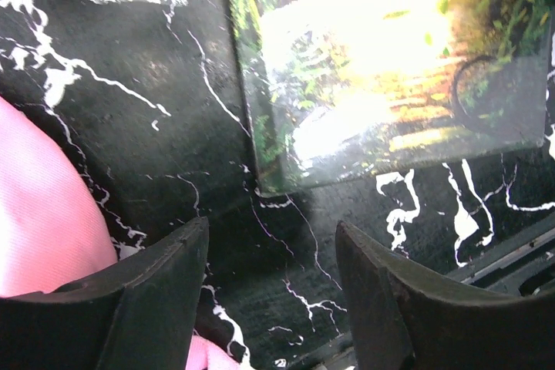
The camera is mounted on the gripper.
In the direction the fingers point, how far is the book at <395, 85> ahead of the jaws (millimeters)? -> 54 mm
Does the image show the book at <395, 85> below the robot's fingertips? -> no
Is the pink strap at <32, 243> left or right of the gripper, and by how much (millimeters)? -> left: 78 mm
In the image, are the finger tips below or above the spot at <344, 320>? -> above
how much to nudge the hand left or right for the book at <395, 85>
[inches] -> right: 2.3 in
